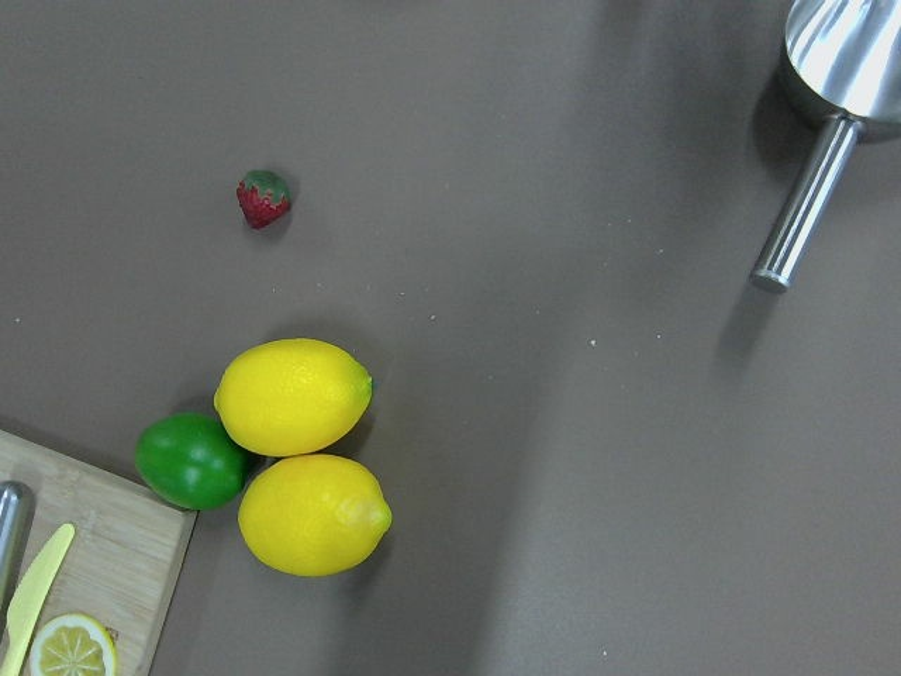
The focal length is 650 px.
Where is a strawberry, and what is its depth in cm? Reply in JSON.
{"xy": [263, 197], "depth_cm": 39.7}
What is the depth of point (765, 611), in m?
0.354
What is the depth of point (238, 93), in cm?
43.7
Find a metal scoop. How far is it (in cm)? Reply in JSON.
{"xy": [839, 71], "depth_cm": 34.4}
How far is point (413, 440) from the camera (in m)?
0.396
